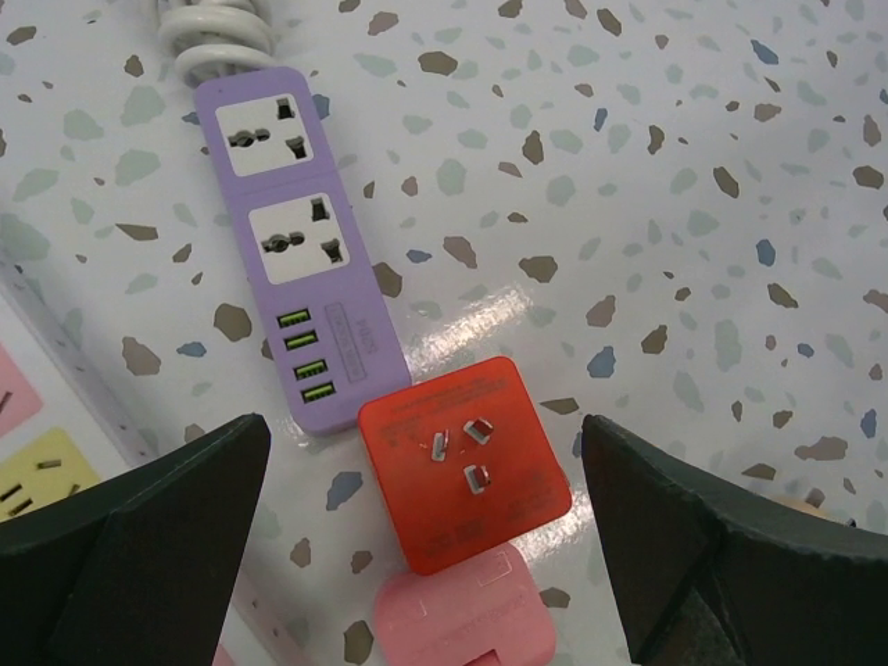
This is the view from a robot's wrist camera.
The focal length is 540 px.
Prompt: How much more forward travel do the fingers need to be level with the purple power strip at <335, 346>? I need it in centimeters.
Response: 6.0 cm.

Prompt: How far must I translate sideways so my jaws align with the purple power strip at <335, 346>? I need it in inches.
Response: 1.5 in left.

